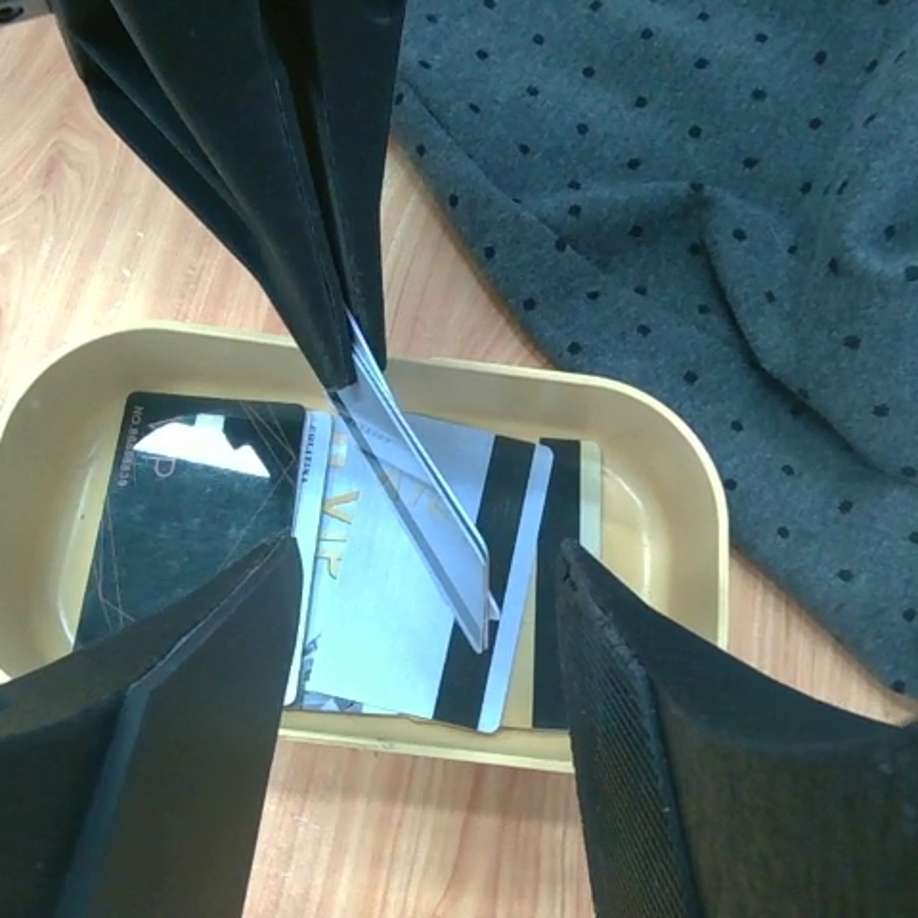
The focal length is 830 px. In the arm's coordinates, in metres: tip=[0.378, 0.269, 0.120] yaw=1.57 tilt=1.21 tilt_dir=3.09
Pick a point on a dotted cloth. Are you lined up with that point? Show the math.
Dotted cloth: at (878, 220)
Going straight down, the gripper lands at: (391, 627)
Gap right in the image ~ 0.124 m
Gap up in the image ~ 0.101 m
Image right, in the arm's axes = (cos(yaw), sin(yaw)) = (cos(1.57), sin(1.57)) = (0.001, 1.000)
Image up, in the arm's axes = (-sin(yaw), cos(yaw)) = (-1.000, 0.001)
Move = gap right * image right + gap up * image up = 0.124 * (0.001, 1.000) + 0.101 * (-1.000, 0.001) = (-0.101, 0.124) m
Target = tip + move = (0.378, 0.269) + (-0.101, 0.124) = (0.277, 0.393) m
Length of the move = sqrt((-0.101)**2 + 0.124**2) = 0.160 m
Lined up (within 0.02 m)? 0.160 >= 0.02, so no
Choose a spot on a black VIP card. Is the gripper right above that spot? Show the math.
Black VIP card: at (203, 473)
Going straight down, the gripper lands at: (391, 627)
Gap right in the image ~ -0.056 m
Gap up in the image ~ 0.043 m
Image right, in the arm's axes = (cos(yaw), sin(yaw)) = (cos(1.57), sin(1.57)) = (0.001, 1.000)
Image up, in the arm's axes = (-sin(yaw), cos(yaw)) = (-1.000, 0.001)
Move = gap right * image right + gap up * image up = -0.056 * (0.001, 1.000) + 0.043 * (-1.000, 0.001) = (-0.043, -0.056) m
Target = tip + move = (0.378, 0.269) + (-0.043, -0.056) = (0.335, 0.213) m
Length of the move = sqrt((-0.043)**2 + (-0.056)**2) = 0.071 m
Lined up (within 0.02 m)? 0.071 >= 0.02, so no
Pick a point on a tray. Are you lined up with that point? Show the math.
Tray: at (21, 559)
Going straight down, the gripper lands at: (391, 627)
Gap right in the image ~ -0.102 m
Gap up in the image ~ 0.016 m
Image right, in the arm's axes = (cos(yaw), sin(yaw)) = (cos(1.57), sin(1.57)) = (0.001, 1.000)
Image up, in the arm's axes = (-sin(yaw), cos(yaw)) = (-1.000, 0.001)
Move = gap right * image right + gap up * image up = -0.102 * (0.001, 1.000) + 0.016 * (-1.000, 0.001) = (-0.016, -0.102) m
Target = tip + move = (0.378, 0.269) + (-0.016, -0.102) = (0.362, 0.167) m
Length of the move = sqrt((-0.016)**2 + (-0.102)**2) = 0.103 m
Lined up (within 0.02 m)? 0.103 >= 0.02, so no
